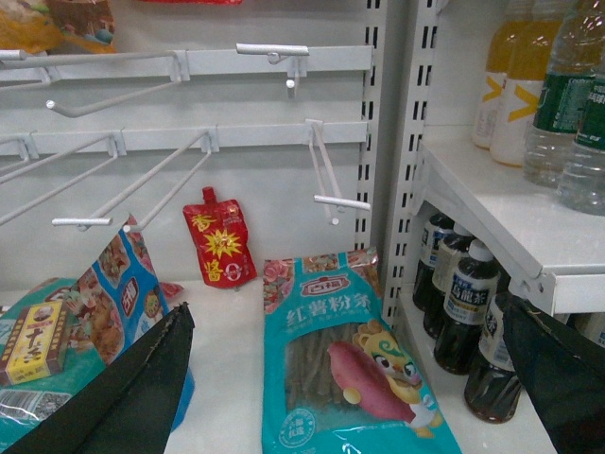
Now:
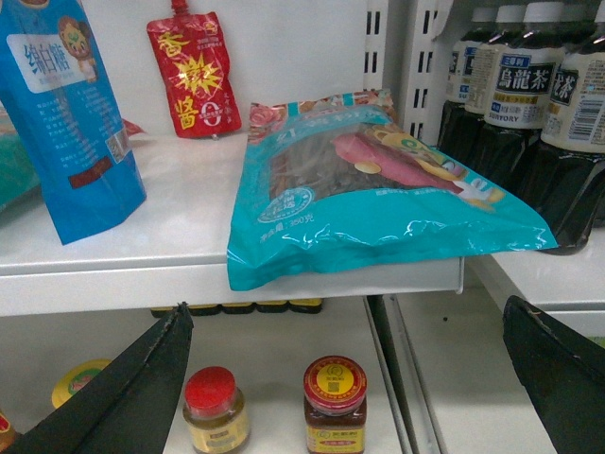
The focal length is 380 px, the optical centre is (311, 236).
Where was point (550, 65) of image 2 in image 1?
[486, 291]
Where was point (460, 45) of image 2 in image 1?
[430, 227]
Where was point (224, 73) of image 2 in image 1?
[243, 241]
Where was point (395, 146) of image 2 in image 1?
[374, 353]
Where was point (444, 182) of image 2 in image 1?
[403, 406]
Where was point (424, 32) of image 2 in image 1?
[403, 206]
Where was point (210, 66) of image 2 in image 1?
[232, 236]
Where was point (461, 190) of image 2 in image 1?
[414, 416]
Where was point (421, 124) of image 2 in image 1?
[402, 267]
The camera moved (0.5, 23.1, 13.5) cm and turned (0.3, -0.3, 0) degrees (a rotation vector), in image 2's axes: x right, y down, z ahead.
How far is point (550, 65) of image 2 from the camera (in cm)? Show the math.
In image 1: (486, 291)
Lens distortion: small
Corrected for the turn = (486, 291) rotated by (-0.3, 0.3, 0) degrees = (489, 293)
Shift in y = 293 - 65 = 228 px
Pixels from centre = 293 - 236 = 57 px
Depth = (focal length × move down - pixels from centre × move ahead) / shift = (380 × 23.1 - 57 × 13.5) / 228 = (8778 - 769.5) / 228 = 8008.5 / 228 = 35.1 cm
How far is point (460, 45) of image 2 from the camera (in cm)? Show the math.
In image 1: (430, 227)
Lens distortion: small
Corrected for the turn = (430, 227) rotated by (-0.3, 0.3, 0) degrees = (432, 229)
Shift in y = 229 - 45 = 184 px
Pixels from centre = 229 - 236 = -7 px
Depth = (focal length × move down - pixels from centre × move ahead) / shift = (380 × 23.1 - (-7) × 13.5) / 184 = (8778 - (-94.5)) / 184 = 8872.5 / 184 = 48.2 cm
